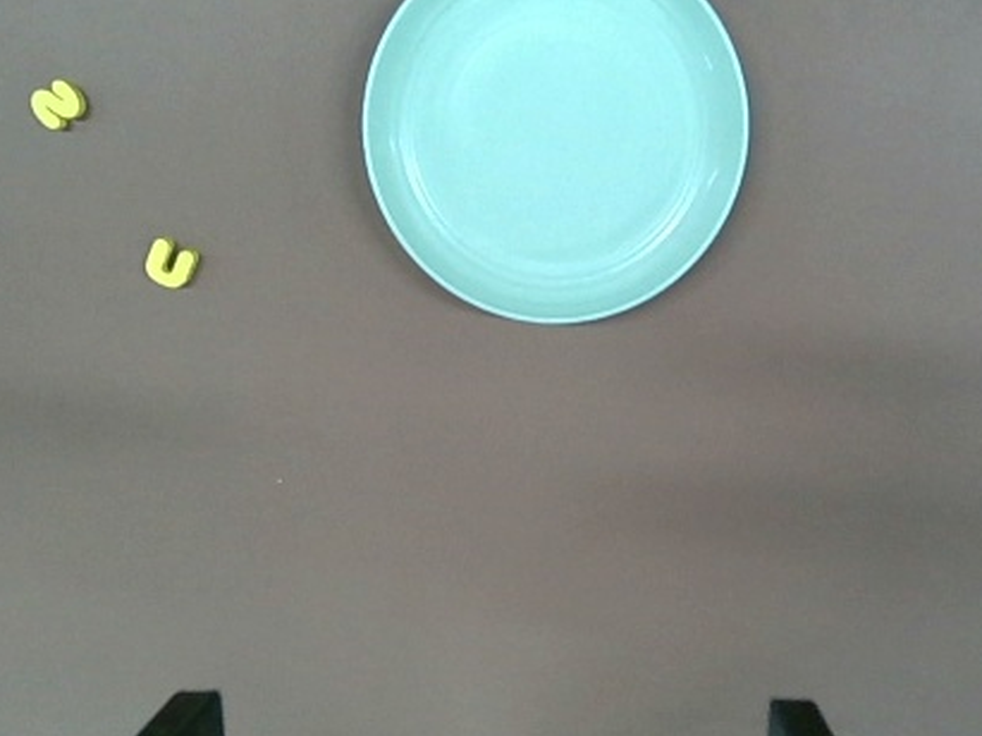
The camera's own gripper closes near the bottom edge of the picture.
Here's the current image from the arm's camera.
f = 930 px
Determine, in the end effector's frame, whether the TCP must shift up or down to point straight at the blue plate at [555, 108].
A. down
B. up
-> B.
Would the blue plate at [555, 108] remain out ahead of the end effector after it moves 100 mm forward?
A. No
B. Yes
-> B.
